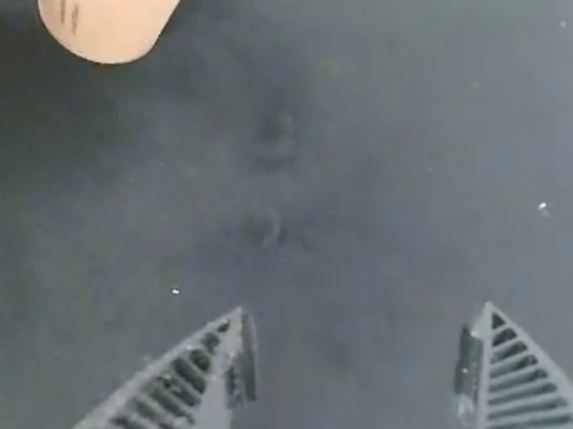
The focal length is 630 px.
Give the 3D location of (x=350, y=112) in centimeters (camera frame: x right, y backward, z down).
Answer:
(3.3, -32.4, -5.2)

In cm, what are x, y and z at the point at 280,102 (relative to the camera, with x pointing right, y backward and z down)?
(-0.3, -31.0, -5.4)

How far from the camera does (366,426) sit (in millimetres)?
284

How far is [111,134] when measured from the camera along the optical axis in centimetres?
27.3

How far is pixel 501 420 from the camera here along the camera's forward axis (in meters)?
0.097

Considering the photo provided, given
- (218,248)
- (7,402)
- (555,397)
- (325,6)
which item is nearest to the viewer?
(555,397)

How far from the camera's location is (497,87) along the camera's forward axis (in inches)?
14.50

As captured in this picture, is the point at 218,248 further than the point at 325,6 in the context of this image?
No

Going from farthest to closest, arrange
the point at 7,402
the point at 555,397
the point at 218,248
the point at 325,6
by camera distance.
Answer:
the point at 325,6
the point at 218,248
the point at 7,402
the point at 555,397

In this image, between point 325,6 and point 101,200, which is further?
point 325,6

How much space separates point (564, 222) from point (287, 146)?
17.5 centimetres

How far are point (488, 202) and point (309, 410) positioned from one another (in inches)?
6.09

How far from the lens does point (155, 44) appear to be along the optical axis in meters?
0.293

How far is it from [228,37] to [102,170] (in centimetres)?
9.2

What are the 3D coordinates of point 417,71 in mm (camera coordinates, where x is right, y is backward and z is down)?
(72, -349, -79)

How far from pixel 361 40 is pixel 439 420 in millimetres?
199

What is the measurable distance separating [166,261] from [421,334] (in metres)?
0.131

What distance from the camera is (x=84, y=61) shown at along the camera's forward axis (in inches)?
10.91

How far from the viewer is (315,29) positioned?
12.96 inches

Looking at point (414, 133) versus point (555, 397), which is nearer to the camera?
point (555, 397)

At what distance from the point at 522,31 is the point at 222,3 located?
0.625ft

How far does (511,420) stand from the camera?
9.6 cm

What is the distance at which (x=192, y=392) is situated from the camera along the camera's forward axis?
107 millimetres
